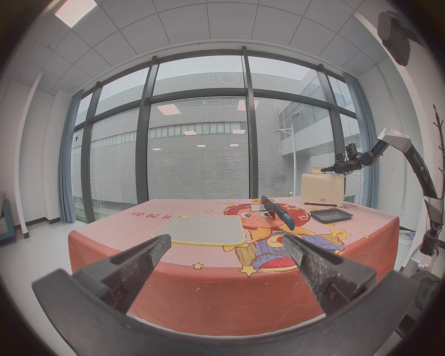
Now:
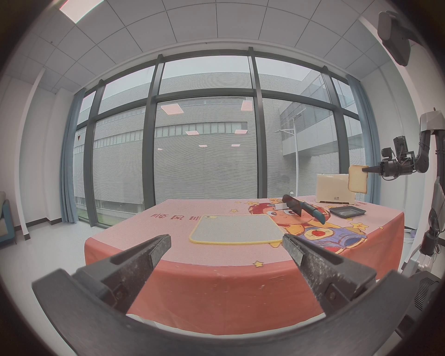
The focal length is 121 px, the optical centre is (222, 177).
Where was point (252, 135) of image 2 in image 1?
[245, 135]
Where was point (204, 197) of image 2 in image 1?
[195, 197]
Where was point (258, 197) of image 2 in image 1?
[248, 197]
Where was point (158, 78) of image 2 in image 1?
[152, 79]
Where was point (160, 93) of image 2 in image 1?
[154, 94]
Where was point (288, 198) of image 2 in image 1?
[265, 199]
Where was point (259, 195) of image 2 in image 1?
[250, 195]
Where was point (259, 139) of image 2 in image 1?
[251, 139]
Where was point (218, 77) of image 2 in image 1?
[211, 78]
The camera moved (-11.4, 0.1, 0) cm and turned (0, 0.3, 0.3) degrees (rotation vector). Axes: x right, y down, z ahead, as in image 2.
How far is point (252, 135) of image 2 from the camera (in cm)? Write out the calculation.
Match in image 1: (245, 135)
Lens distortion: small
Corrected for the turn = (245, 135) rotated by (0, -0.3, -0.3) degrees = (244, 135)
Shift in x = 244 - 252 = -8 px, too small to triangulate
Depth by eye ≈ 147.7 cm
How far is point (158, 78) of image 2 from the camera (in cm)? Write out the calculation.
Match in image 1: (152, 79)
Lens distortion: too large to triangulate
Depth by eye ≈ 139.0 cm
